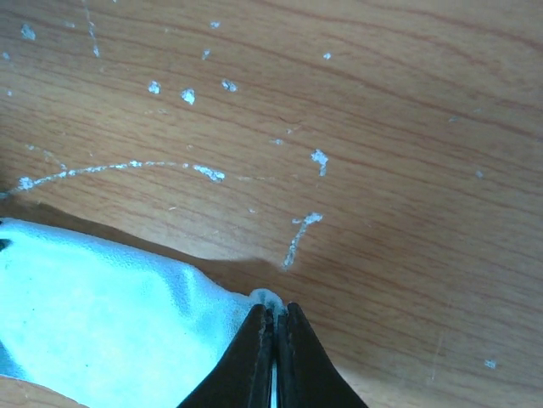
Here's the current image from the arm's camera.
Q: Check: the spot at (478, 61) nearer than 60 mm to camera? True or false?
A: False.
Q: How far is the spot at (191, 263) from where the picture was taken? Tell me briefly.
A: The range from the camera to the spot at (191, 263) is 110 mm.
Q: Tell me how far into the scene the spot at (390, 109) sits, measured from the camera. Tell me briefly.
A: The distance from the camera to the spot at (390, 109) is 91 mm.
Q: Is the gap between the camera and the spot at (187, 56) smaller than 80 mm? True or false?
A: False.
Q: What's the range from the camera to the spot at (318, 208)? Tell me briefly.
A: The spot at (318, 208) has a depth from the camera of 98 mm.
